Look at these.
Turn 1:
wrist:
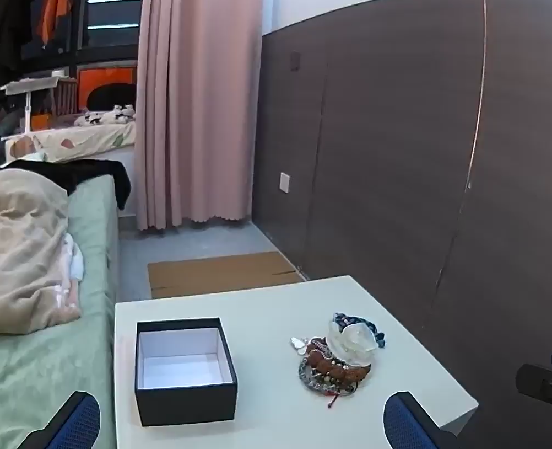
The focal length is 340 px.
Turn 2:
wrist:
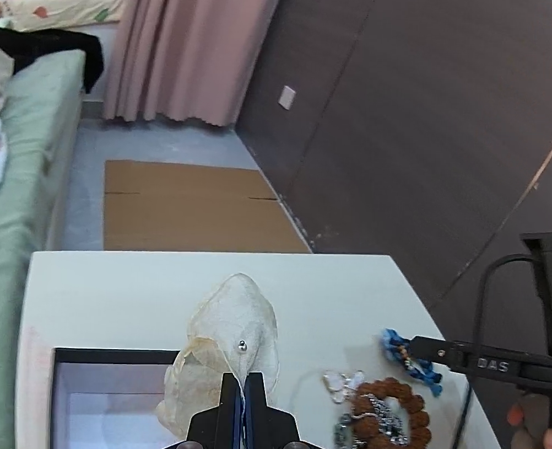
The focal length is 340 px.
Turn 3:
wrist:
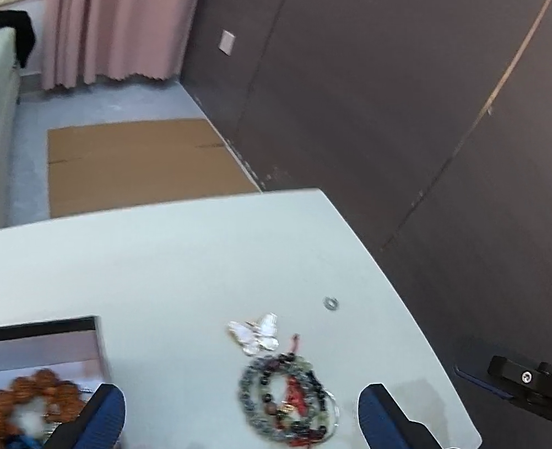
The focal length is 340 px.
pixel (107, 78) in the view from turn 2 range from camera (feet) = 4
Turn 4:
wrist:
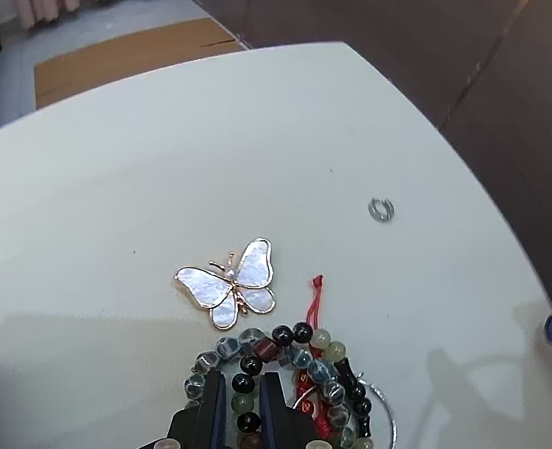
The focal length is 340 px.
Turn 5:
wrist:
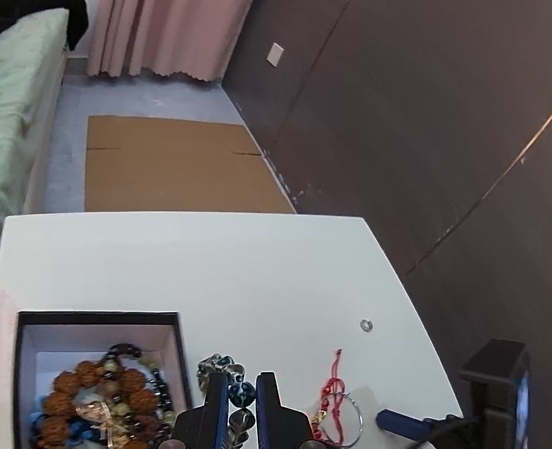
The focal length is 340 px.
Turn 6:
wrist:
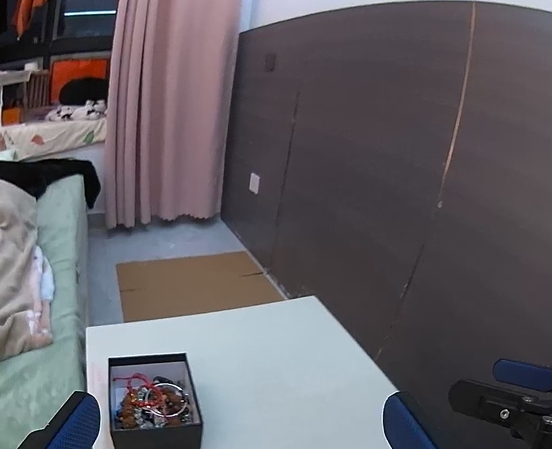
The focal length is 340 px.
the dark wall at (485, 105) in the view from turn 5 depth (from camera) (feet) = 2
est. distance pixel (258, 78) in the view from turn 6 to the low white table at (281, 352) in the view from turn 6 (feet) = 5
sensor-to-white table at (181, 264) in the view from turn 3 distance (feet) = 1
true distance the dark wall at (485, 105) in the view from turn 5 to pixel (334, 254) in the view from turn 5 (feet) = 2
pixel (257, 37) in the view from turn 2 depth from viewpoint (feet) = 5
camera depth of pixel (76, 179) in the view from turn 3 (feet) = 3
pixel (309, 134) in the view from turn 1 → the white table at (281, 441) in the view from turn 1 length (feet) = 4
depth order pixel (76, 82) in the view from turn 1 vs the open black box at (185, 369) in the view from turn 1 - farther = pixel (76, 82) in the view from turn 1
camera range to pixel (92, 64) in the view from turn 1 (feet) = 7
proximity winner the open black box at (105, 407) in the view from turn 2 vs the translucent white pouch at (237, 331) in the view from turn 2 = translucent white pouch
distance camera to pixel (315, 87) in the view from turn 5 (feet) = 4
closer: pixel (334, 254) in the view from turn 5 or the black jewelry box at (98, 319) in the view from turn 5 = black jewelry box at (98, 319) in the view from turn 5
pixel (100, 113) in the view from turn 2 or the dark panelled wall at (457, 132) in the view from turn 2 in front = dark panelled wall at (457, 132) in the view from turn 2
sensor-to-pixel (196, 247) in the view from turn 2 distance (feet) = 3
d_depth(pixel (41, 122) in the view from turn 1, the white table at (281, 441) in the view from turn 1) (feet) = 5
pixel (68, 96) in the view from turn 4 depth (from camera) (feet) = 3
